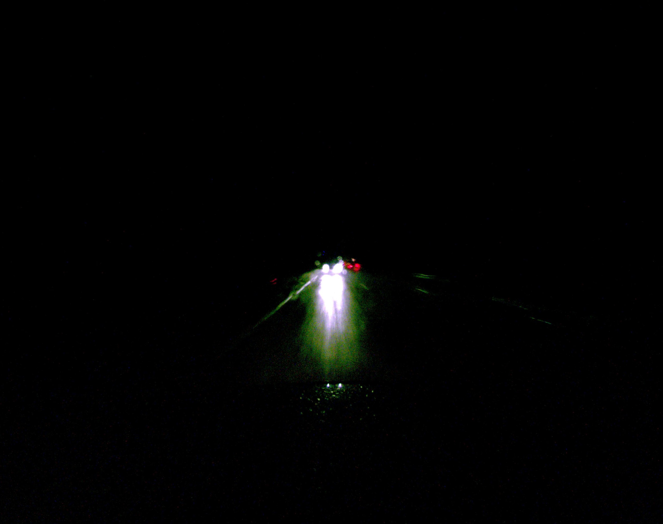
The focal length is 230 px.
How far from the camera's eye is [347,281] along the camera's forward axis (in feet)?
67.8

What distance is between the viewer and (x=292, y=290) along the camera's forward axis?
11930 millimetres

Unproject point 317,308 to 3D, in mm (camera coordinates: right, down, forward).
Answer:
(-586, 1625, 8586)

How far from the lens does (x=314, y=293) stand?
40.9 feet

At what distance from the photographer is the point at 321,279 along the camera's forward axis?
77.4ft

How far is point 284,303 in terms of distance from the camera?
9.21m

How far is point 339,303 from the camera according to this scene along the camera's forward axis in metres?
9.67

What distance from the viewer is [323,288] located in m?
15.2

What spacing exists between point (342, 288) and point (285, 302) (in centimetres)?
605

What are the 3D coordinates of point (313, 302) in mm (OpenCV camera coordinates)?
(-813, 1615, 10038)

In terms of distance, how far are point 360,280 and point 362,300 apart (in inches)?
449

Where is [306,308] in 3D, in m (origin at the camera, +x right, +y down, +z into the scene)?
(-0.99, 1.64, 8.59)

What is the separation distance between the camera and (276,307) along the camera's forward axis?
8306 millimetres

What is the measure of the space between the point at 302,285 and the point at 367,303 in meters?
6.76

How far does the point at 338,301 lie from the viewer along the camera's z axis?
32.2 ft
